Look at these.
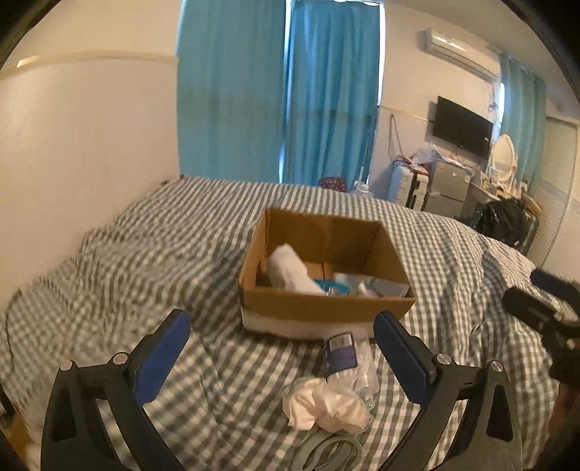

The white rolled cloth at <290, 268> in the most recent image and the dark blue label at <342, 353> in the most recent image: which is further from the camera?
the white rolled cloth
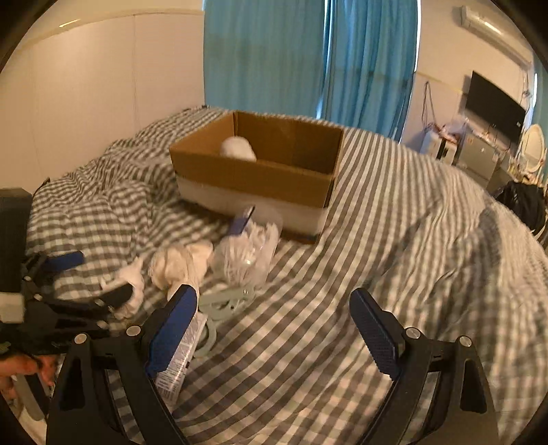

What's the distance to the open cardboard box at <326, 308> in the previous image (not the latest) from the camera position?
24 centimeters
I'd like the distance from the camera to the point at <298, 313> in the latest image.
20 centimeters
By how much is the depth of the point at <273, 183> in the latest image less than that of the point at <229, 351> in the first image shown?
4 centimeters
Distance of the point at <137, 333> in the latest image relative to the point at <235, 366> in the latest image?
12 centimeters
